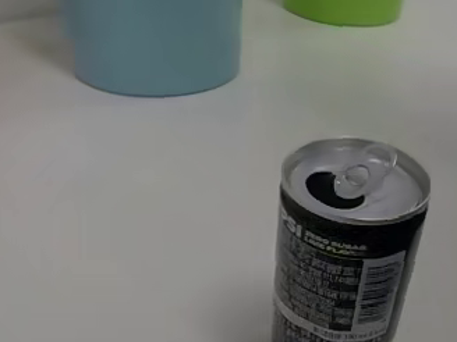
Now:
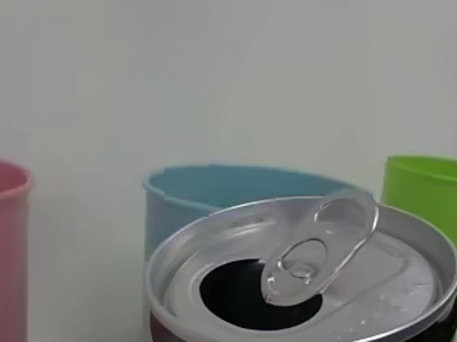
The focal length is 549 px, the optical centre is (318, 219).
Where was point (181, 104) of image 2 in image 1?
out of view
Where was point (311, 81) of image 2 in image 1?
out of view
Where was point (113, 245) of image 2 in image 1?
out of view
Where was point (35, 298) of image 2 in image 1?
out of view
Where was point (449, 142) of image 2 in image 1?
out of view
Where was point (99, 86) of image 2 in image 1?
out of view
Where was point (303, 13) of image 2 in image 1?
out of view
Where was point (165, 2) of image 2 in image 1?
out of view
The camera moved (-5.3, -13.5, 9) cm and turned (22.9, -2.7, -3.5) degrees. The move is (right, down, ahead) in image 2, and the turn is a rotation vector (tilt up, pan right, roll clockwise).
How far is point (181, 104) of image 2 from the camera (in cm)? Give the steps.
Match in image 1: out of view, so can't triangulate
Depth: about 54.1 cm
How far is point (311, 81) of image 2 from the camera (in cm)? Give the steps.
Match in image 1: out of view, so can't triangulate
Depth: about 65.2 cm
